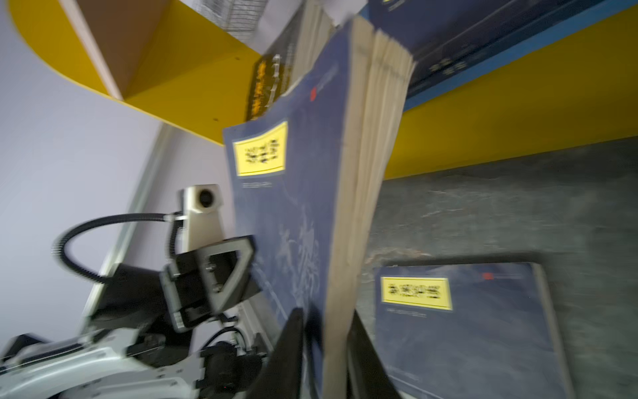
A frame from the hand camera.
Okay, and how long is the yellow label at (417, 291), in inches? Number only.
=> 3.6
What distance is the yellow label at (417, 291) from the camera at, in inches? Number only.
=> 10.9
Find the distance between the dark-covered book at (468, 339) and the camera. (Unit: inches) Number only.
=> 8.8
